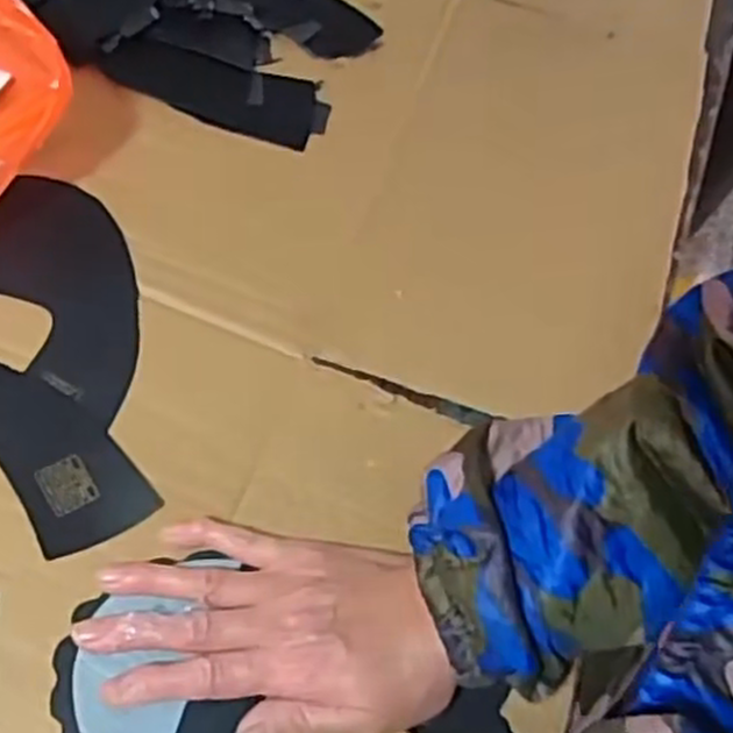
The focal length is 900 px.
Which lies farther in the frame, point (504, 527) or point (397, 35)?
point (397, 35)

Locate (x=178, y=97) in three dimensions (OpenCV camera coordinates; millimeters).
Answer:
(-131, -183, 602)

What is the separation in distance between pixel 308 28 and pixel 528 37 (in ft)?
0.549

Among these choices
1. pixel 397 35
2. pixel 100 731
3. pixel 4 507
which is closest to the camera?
pixel 100 731

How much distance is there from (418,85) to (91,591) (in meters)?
0.431

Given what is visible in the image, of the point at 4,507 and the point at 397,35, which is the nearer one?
the point at 4,507

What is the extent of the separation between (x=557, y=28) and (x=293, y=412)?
0.397 m

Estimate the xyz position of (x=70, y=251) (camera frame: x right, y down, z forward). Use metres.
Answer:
(-0.180, -0.069, 0.521)

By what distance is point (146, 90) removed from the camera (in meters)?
0.598

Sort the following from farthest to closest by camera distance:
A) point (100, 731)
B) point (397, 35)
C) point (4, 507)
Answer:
1. point (397, 35)
2. point (4, 507)
3. point (100, 731)

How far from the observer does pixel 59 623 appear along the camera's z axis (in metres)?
0.411

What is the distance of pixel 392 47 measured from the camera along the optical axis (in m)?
0.681

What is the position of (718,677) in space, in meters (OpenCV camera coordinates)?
(0.082, 0.075, 0.231)

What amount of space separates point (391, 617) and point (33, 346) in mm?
246

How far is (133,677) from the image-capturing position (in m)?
0.401

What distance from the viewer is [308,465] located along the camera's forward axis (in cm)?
49.0

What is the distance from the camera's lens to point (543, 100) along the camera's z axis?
68.9 cm

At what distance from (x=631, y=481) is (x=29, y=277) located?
0.339 metres

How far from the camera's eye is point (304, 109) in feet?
2.077

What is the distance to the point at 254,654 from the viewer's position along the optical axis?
410 millimetres

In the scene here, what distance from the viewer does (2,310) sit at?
49.1 centimetres

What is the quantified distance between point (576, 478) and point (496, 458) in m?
0.075
